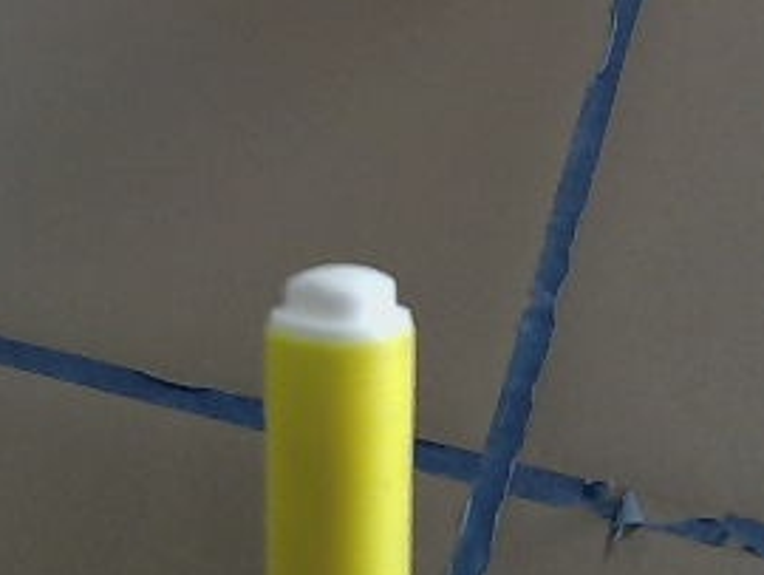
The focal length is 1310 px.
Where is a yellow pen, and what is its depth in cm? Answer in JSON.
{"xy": [340, 327], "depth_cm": 12.6}
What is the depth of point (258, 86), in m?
0.478
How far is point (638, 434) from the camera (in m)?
0.357
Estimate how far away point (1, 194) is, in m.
0.464
